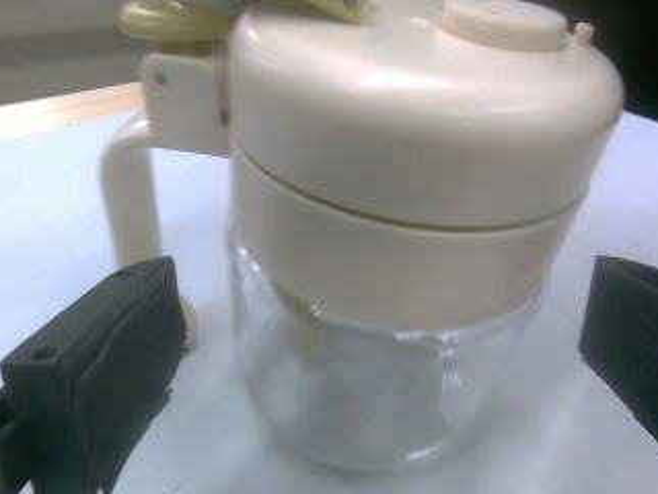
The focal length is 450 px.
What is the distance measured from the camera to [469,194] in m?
0.068

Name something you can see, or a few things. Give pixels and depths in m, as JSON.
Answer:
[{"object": "cream handle", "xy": [130, 196], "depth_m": 0.117}]

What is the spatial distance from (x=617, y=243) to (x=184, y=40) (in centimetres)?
23.6

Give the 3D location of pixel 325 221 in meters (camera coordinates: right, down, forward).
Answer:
(0.000, -0.004, 0.076)

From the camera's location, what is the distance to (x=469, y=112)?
0.208 ft

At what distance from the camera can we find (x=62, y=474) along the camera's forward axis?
61 mm

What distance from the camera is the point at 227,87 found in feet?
0.303

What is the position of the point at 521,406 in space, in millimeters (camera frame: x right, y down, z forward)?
(67, 55, 153)

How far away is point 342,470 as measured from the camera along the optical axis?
131 mm

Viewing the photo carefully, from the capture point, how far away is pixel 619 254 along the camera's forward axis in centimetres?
22.6

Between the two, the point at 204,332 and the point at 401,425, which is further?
the point at 204,332

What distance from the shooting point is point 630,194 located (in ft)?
0.908

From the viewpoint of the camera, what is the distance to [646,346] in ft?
0.245

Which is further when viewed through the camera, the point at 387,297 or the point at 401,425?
the point at 401,425

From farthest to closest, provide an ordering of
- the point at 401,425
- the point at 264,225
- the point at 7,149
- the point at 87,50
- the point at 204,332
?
1. the point at 87,50
2. the point at 7,149
3. the point at 204,332
4. the point at 401,425
5. the point at 264,225

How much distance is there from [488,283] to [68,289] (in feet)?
0.530

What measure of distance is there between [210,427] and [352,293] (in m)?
0.083

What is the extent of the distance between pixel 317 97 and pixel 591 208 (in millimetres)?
247
